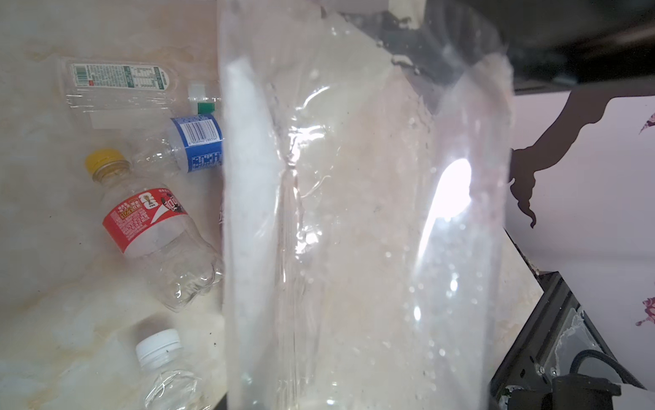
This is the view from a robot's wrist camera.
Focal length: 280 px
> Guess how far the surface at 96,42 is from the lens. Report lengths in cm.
37.7
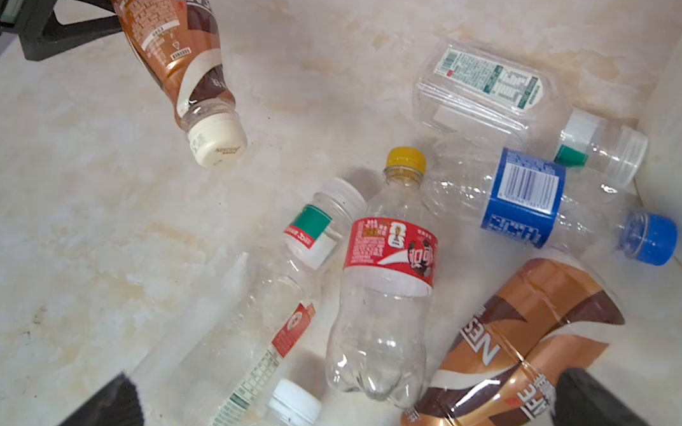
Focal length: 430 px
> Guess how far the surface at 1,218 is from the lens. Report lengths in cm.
42.7
